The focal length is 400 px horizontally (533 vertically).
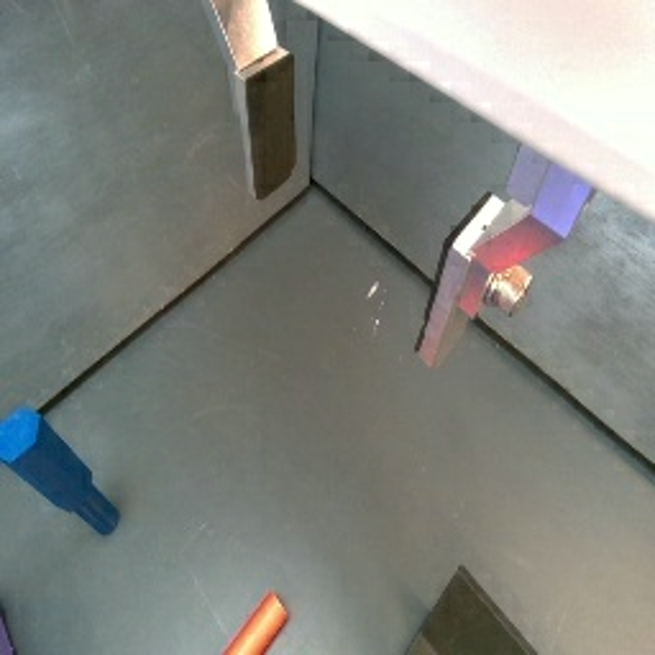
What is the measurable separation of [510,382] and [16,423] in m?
0.324

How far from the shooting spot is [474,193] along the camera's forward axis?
33.6cm

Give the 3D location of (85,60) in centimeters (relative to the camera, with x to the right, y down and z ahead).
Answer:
(-18.6, -16.1, 31.5)

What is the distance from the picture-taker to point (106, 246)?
326 millimetres

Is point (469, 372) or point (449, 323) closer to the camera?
point (449, 323)

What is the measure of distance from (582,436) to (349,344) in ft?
0.597

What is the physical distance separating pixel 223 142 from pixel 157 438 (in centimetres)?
21.0

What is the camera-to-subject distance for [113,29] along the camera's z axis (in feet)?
1.064

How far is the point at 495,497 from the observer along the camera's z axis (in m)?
0.274

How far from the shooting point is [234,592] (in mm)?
250

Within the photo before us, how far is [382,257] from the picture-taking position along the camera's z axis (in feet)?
1.257

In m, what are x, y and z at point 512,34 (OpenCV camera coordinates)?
(0.032, -0.037, 0.066)

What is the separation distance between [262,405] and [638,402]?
272mm

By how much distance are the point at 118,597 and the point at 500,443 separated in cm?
27.0

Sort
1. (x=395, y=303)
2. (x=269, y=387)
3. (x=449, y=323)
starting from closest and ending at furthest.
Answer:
(x=449, y=323) < (x=269, y=387) < (x=395, y=303)

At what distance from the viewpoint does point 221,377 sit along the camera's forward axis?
0.324 metres

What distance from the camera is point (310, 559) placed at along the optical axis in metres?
0.259

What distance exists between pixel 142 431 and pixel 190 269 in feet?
0.381

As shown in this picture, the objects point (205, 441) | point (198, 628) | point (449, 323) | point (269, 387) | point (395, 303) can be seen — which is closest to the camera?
point (449, 323)

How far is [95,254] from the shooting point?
0.322 meters

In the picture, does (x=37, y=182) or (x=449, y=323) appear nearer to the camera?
(x=449, y=323)

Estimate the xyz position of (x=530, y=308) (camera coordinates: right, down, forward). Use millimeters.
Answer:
(168, -13, 317)

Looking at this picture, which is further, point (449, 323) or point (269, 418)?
point (269, 418)
